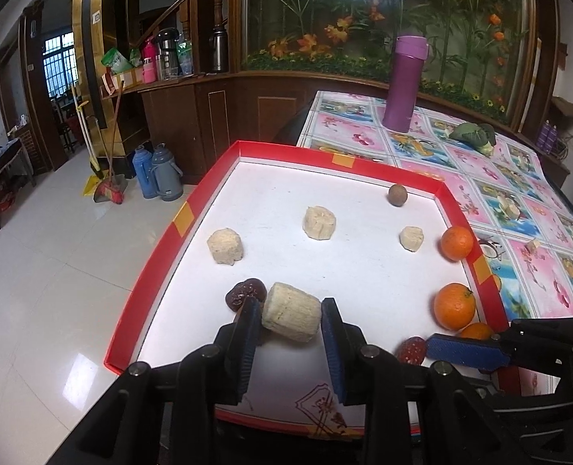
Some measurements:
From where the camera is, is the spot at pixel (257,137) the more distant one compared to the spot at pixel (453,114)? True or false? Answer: true
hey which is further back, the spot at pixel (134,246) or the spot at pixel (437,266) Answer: the spot at pixel (134,246)
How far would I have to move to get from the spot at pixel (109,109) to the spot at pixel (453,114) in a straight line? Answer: about 90.4 in
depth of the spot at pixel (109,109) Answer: about 52.0 in
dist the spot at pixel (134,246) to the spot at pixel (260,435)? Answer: about 55.7 in
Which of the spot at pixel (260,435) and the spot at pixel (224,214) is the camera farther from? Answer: the spot at pixel (224,214)
